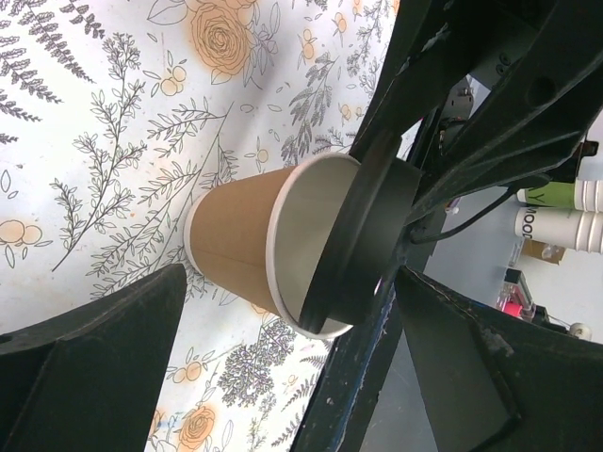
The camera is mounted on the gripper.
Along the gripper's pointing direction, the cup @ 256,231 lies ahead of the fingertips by 1.5 centimeters.
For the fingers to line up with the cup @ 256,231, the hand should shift 1.4 centimeters left.
